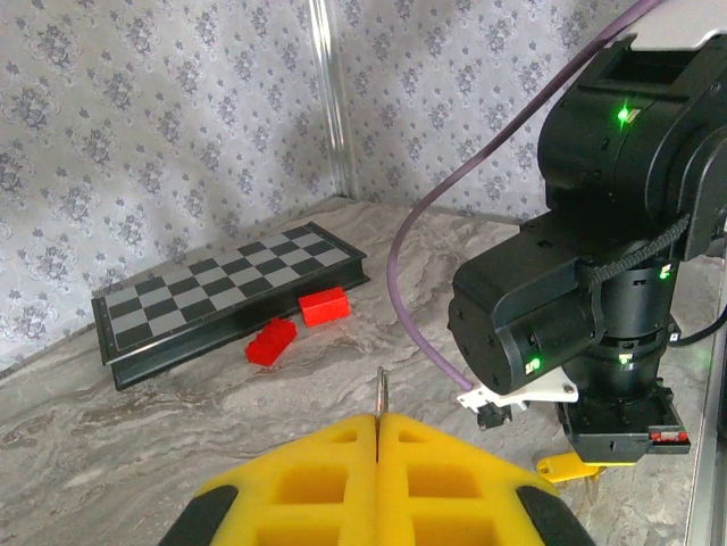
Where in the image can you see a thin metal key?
(381, 393)

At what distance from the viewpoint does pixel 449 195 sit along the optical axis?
917 mm

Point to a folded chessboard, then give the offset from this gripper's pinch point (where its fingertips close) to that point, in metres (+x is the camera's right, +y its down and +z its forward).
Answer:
(228, 296), offset (-0.188, -0.005, 0.499)

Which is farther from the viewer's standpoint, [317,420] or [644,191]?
[317,420]

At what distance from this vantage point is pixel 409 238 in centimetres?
76.9

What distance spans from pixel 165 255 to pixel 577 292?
69.2 cm

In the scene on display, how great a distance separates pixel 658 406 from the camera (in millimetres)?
271

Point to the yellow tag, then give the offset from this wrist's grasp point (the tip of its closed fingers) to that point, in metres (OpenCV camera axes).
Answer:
[568, 466], offset (0.160, 0.121, 0.264)

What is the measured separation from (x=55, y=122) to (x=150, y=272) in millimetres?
252

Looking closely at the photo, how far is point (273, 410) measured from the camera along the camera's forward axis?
1.509ft

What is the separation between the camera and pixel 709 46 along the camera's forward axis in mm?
187

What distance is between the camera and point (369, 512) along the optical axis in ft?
0.19

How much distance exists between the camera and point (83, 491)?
0.40 m

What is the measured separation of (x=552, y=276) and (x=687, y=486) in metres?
0.26

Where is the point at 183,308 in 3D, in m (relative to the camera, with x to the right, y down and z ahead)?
(-0.241, 0.045, 0.576)

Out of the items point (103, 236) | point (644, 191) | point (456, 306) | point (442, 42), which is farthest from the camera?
point (442, 42)

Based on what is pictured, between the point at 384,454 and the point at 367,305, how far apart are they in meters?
0.53

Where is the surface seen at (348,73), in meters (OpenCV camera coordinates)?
(-0.044, -0.418, 0.927)

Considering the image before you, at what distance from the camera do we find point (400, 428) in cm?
8.3

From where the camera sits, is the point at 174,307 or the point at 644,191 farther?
the point at 174,307
